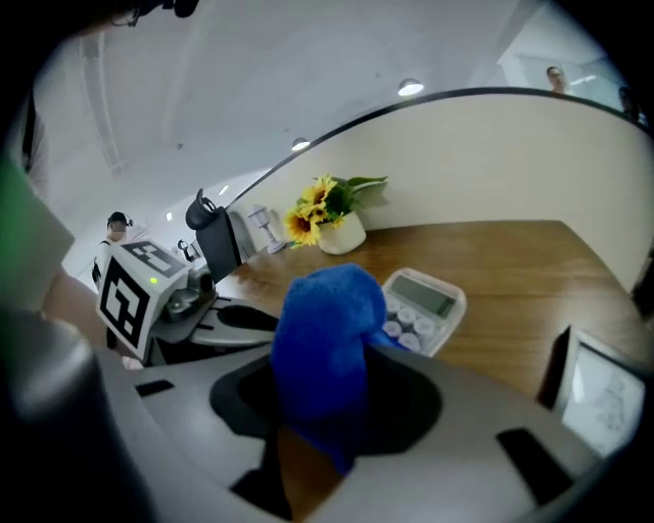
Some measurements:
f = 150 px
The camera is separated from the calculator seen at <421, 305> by 15 cm.
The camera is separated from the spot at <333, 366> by 7 cm.
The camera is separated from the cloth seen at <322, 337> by 7 cm.
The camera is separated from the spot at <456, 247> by 22 cm.
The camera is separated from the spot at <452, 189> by 25 cm.
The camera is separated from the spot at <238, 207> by 68 cm.
